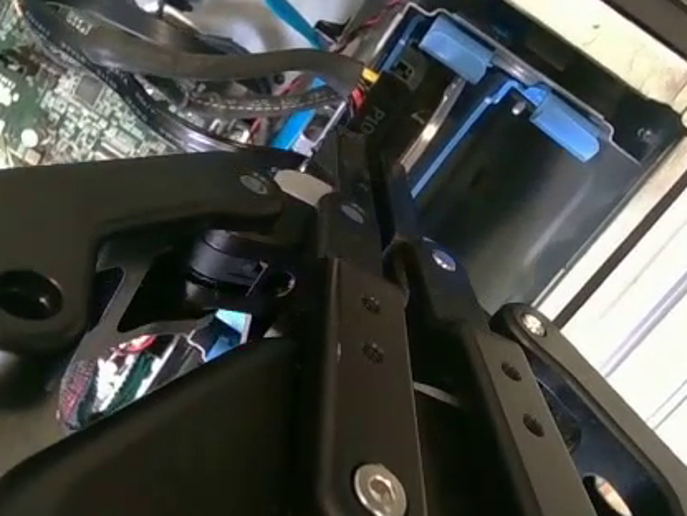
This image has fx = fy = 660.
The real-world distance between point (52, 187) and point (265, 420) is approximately four centimetres.
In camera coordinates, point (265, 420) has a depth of eight centimetres.
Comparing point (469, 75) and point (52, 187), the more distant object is point (469, 75).
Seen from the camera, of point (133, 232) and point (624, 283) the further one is point (624, 283).
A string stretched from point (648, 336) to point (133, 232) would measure thirty-one centimetres.
